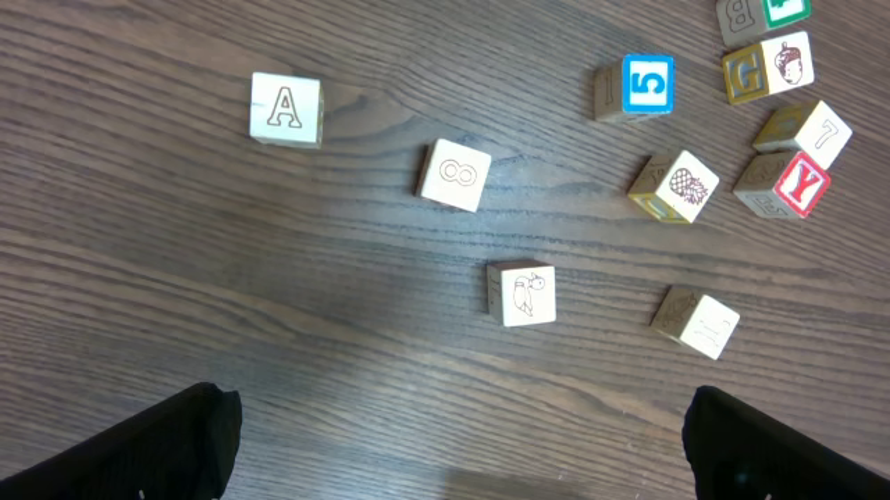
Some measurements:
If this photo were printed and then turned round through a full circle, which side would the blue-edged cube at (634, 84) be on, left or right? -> right
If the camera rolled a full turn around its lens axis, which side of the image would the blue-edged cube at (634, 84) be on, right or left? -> right
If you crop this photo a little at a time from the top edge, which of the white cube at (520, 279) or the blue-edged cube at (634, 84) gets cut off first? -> the blue-edged cube
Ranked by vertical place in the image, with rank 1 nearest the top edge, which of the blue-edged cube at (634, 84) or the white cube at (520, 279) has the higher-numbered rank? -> the white cube
